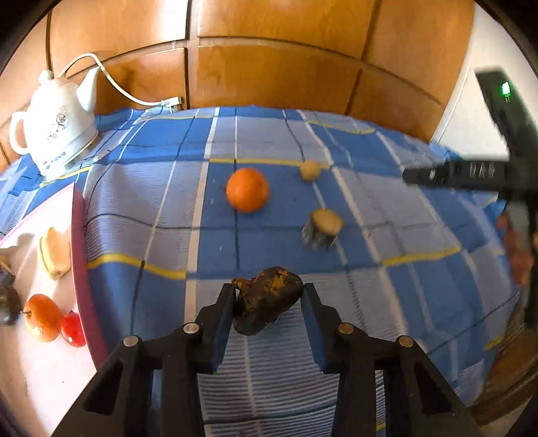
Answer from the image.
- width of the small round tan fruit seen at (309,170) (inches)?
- 1.1 inches
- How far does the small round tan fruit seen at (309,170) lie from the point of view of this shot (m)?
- 0.238 metres
